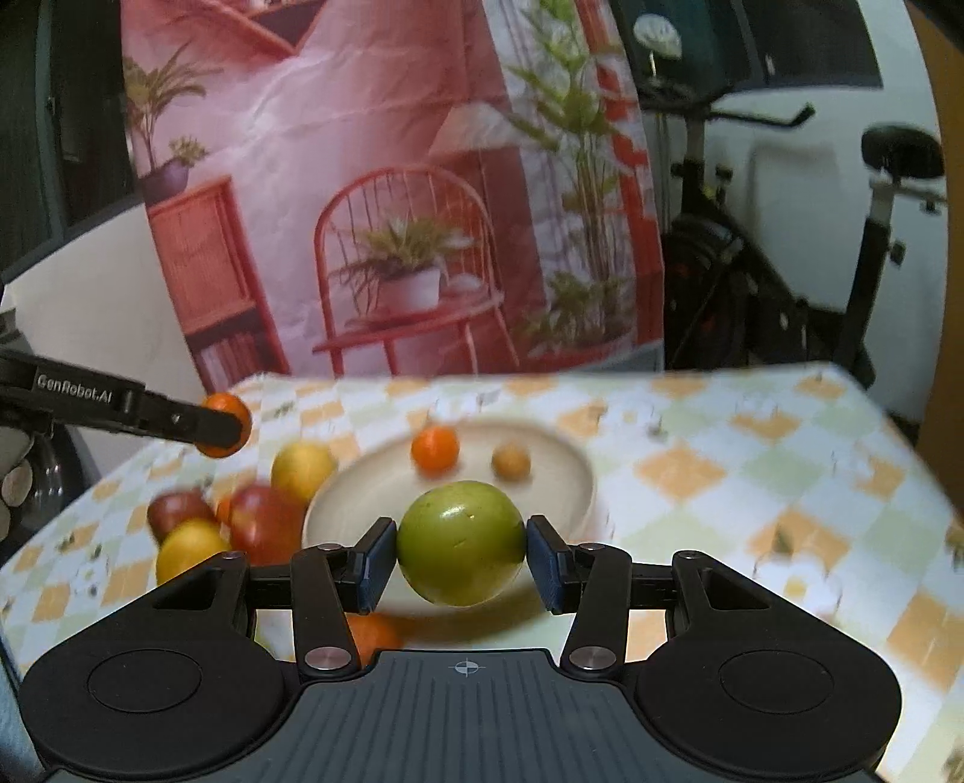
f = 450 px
Q: When painting this scene from back to front, would the green fruit at 460,547 be painted before the yellow fruit at 192,542?
[A] yes
[B] no
A: B
Q: Which of the yellow fruit at 192,542 or the green fruit at 460,547 would a right-to-left scan of the image pass over first?
[A] the yellow fruit
[B] the green fruit
A: B
Q: After rotating this photo by 180 degrees, is the yellow fruit at 192,542 to the right or left of the green fruit at 460,547?
[A] right
[B] left
A: A
Q: Suppose a lens blur is added that grows stronger with distance from the camera. Which of the yellow fruit at 192,542 or the green fruit at 460,547 would be more blurred?
[A] the yellow fruit
[B] the green fruit
A: A
